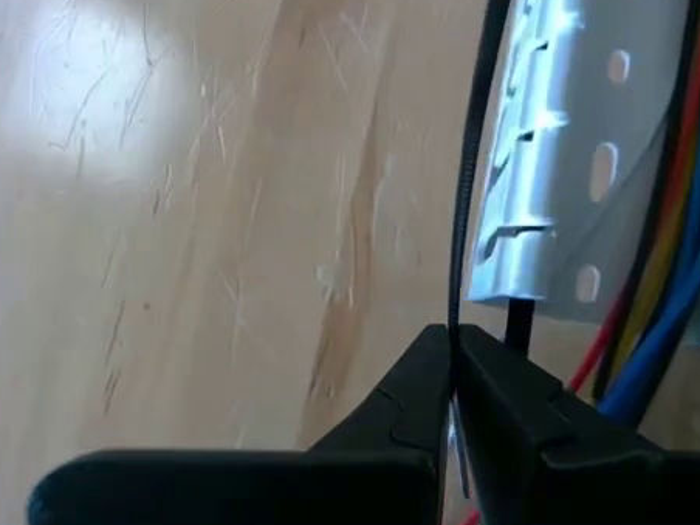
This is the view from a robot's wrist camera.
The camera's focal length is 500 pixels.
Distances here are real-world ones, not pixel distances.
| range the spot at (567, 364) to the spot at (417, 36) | 10 centimetres. |
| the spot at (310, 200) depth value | 15 centimetres. |
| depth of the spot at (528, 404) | 7 centimetres. |
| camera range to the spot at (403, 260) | 13 centimetres. |
